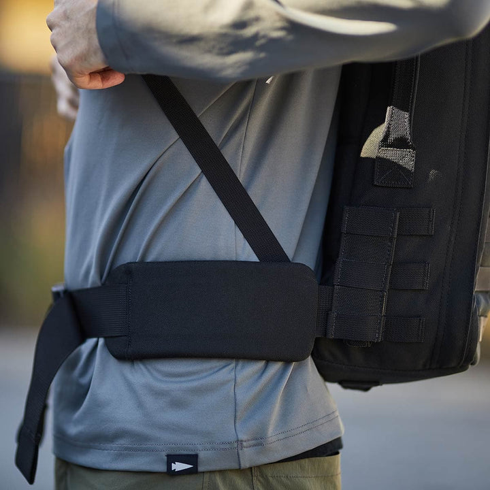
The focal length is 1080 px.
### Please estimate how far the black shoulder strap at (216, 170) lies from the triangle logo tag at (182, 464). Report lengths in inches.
11.2 inches

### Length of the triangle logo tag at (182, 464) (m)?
0.029 meters

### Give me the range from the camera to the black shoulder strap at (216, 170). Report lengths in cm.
105.8 centimeters

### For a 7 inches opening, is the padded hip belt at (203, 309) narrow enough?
yep

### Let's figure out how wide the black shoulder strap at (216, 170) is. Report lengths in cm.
2.6 centimeters

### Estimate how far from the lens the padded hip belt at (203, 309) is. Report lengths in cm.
105.5 centimeters

